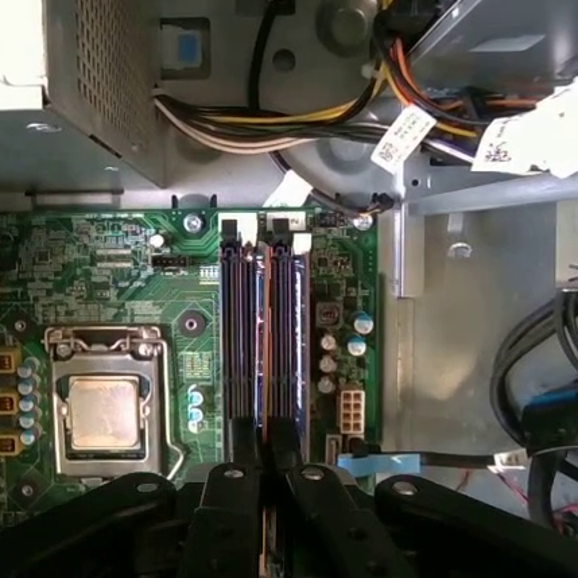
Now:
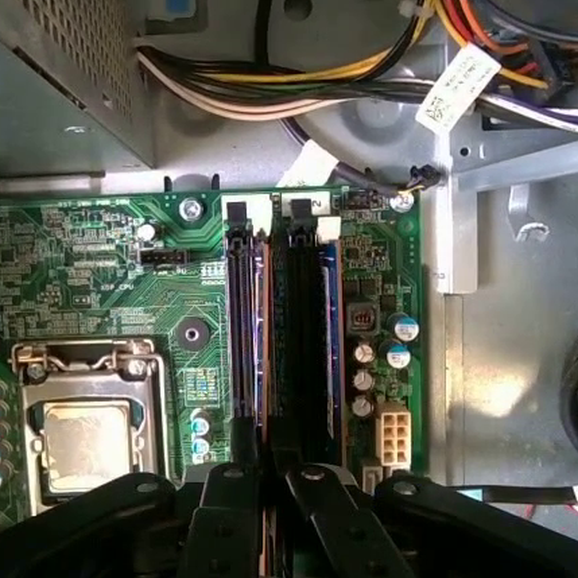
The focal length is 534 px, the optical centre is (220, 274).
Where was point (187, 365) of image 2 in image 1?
[186, 349]
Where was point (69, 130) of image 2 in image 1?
[107, 169]
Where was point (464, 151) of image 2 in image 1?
[415, 182]
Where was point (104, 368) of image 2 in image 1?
[119, 349]
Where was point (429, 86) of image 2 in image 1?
[384, 132]
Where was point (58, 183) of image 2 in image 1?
[85, 198]
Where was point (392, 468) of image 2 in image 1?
[349, 436]
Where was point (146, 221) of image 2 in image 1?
[156, 232]
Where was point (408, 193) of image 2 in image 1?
[368, 215]
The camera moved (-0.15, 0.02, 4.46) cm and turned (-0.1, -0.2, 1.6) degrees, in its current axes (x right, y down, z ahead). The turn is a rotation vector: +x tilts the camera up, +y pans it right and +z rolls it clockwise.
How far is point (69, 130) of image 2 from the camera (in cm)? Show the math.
Same point in image 1: (107, 169)
Lens distortion: small
With the camera's turn undone = (107, 169) rotated by (0.1, 0.2, -1.6) degrees = (106, 171)
Disparity in y = 171 - 130 = 41 px
Pixels from centre = 171 - 274 = -103 px
Depth = (focal length * move down - pixels from centre * move ahead) / disparity = (534 * 0.02 - (-103) * 4.46) / 41 = (10.68 - (-459.38)) / 41 = 470.06 / 41 = 11.5 cm
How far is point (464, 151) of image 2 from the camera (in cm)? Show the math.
Same point in image 1: (415, 182)
Lens distortion: small
With the camera's turn undone = (415, 182) rotated by (0.1, 0.2, -1.6) degrees = (415, 175)
Disparity in x = 415 - 464 = -49 px
Pixels from centre = 415 - 220 = 195 px
Depth = (focal length * move right - pixels from centre * move ahead) / disparity = (534 * (-0.15) - 195 * 4.46) / (-49) = (-80.1 - 869.7) / (-49) = -949.8 / (-49) = 19.4 cm
